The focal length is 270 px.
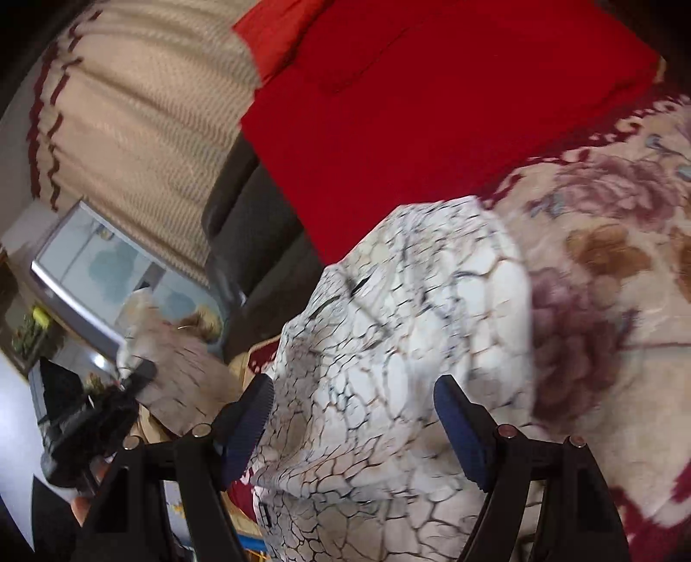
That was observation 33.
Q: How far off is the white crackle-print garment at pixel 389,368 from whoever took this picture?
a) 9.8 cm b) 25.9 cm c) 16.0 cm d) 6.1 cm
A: b
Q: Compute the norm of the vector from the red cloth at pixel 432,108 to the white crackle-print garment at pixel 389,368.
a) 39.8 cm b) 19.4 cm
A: a
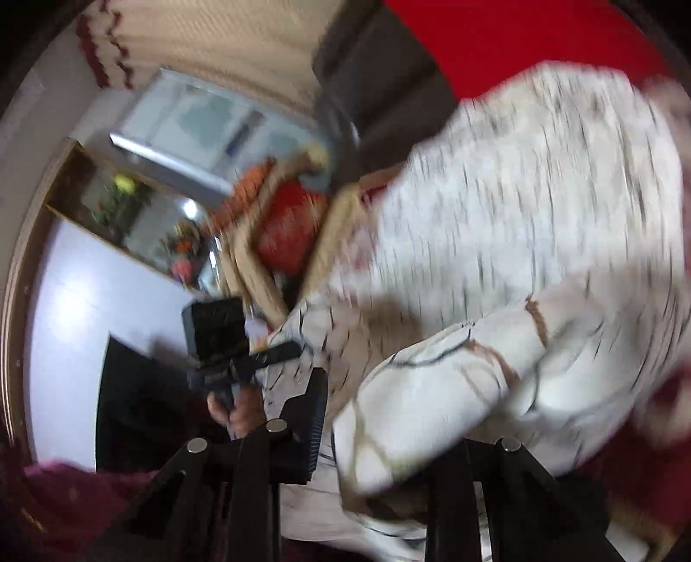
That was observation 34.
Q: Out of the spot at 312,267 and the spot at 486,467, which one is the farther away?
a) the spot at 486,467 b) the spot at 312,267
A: b
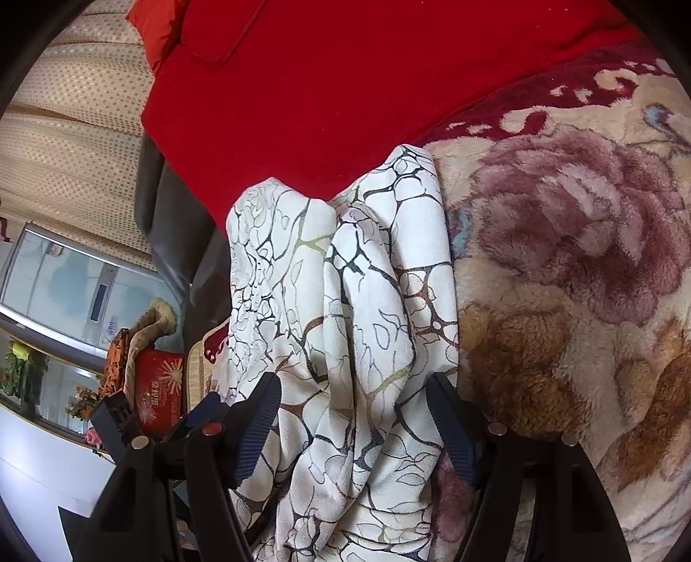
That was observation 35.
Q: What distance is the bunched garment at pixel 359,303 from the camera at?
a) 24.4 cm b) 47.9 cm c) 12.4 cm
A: c
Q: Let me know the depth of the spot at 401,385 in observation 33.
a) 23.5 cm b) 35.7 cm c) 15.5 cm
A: a
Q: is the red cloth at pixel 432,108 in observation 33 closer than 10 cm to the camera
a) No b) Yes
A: a
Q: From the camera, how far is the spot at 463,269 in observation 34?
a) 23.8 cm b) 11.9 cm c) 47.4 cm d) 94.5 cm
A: a
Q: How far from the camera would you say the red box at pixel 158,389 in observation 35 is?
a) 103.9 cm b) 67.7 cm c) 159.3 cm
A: b
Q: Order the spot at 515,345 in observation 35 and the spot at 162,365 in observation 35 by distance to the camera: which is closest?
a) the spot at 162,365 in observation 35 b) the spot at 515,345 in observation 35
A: b
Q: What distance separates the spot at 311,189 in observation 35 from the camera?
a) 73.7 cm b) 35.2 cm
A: b
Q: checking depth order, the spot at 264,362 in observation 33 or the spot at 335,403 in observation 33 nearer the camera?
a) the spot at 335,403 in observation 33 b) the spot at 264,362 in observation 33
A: a
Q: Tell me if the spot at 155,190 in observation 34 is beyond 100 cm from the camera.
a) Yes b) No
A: a
